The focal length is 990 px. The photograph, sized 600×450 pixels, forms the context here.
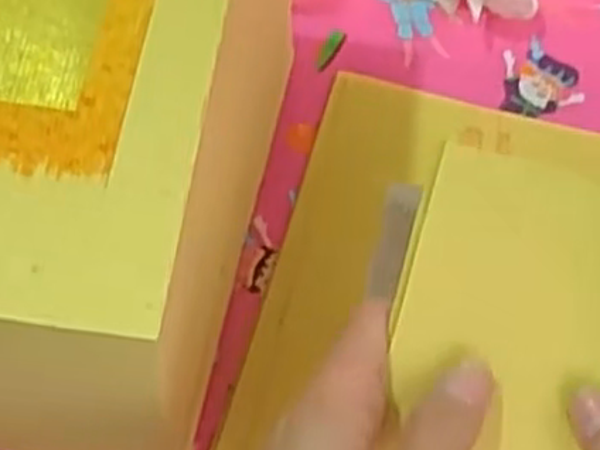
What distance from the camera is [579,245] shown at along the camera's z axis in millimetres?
296

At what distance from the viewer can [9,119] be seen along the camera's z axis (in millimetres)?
313

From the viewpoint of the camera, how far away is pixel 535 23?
53.0 centimetres

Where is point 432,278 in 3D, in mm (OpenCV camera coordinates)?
(41, 17, 305)

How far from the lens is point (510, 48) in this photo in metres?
0.52

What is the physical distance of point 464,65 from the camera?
0.52m

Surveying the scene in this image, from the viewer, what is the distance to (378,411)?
296 millimetres

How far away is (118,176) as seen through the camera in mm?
303

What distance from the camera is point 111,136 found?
310 mm

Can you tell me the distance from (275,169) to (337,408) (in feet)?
0.73

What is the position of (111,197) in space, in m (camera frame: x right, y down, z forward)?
(-0.057, -0.008, 0.300)

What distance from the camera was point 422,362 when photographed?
1.009 feet

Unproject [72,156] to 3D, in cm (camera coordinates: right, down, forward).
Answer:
(-7.0, -2.1, 30.7)
